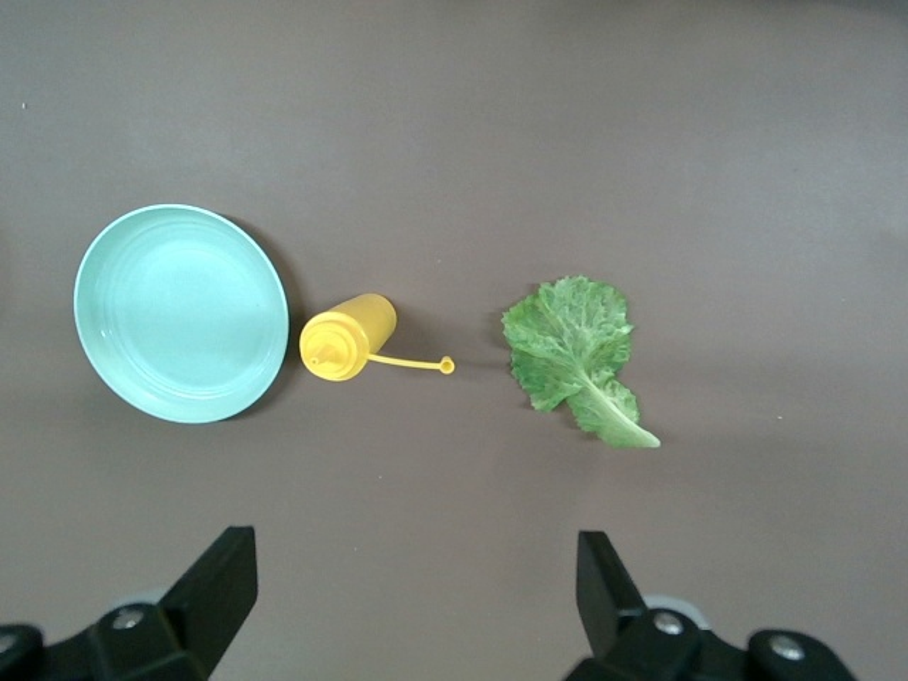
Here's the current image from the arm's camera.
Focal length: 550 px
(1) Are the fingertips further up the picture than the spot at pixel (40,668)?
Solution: yes
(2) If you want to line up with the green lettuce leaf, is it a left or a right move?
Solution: right
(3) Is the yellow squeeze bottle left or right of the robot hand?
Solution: left
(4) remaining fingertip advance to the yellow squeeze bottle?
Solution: approximately 0.204 m
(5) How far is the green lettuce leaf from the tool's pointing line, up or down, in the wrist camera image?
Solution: 0.034 m up
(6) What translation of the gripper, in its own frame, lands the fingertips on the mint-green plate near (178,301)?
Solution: 0.247 m to the left, 0.058 m up and 0.358 m forward
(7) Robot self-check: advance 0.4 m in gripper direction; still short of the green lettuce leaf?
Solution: no
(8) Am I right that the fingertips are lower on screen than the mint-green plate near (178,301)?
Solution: yes
